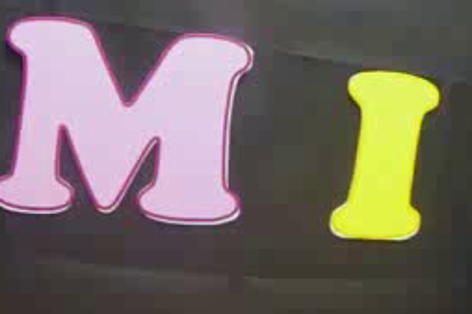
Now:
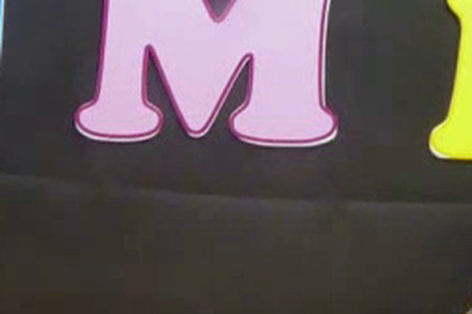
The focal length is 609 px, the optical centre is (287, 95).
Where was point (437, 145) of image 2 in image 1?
[338, 226]
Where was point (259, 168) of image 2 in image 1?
[164, 243]
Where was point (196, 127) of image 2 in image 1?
[105, 203]
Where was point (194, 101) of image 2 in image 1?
[103, 179]
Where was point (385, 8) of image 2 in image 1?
[288, 97]
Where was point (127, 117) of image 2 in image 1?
[41, 191]
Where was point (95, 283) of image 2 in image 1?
out of view
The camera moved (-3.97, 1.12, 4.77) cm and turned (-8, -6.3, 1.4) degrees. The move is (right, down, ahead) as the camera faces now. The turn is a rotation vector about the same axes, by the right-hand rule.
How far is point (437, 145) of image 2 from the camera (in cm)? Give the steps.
Same point in image 1: (338, 226)
Lens distortion: too large to triangulate
Estimated depth ≈ 84.8 cm
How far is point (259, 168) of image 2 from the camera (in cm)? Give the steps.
Same point in image 1: (164, 243)
Lens distortion: too large to triangulate
Estimated depth ≈ 79.6 cm
